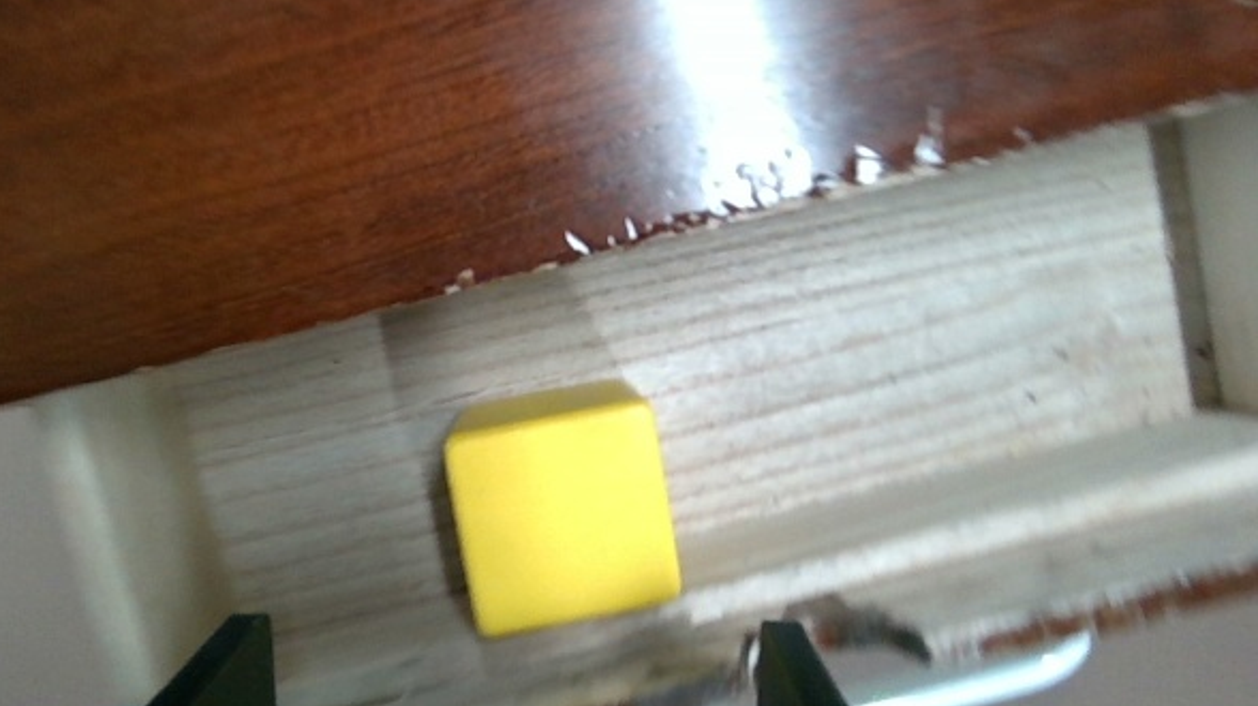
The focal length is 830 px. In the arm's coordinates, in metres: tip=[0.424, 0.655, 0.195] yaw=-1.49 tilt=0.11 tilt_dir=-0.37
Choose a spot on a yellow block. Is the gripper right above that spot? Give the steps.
Yellow block: pixel (557, 473)
Where the gripper would land: (525, 584)
Offset right in the picture ≈ 0.008 m
Offset up in the picture ≈ 0.026 m
Picture right, in the arm's axes = (cos(yaw), sin(yaw)) = (cos(-1.49), sin(-1.49)) = (0.081, -0.997)
Picture up, in the arm's axes = (-sin(yaw), cos(yaw)) = (0.997, 0.081)
Move = offset right · picture right + offset up · picture up = 0.008 · (0.081, -0.997) + 0.026 · (0.997, 0.081) = (0.027, -0.006) m
New position = tip + move = (0.424, 0.655) + (0.027, -0.006) = (0.451, 0.649) m
Length of the move = √(0.027² + (-0.006)²) = 0.028 m
Lined up (within 0.02 m)? 0.028 ≥ 0.02, so no
